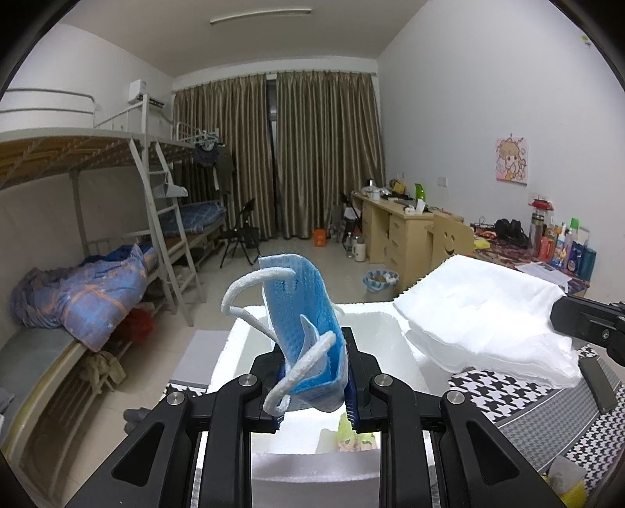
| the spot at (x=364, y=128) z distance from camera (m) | 3.19 |
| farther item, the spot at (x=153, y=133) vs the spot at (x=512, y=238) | spot at (x=153, y=133) |
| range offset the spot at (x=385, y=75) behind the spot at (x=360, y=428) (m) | 2.55 |
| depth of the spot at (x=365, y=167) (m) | 3.44 |
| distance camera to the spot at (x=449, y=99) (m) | 1.48 |
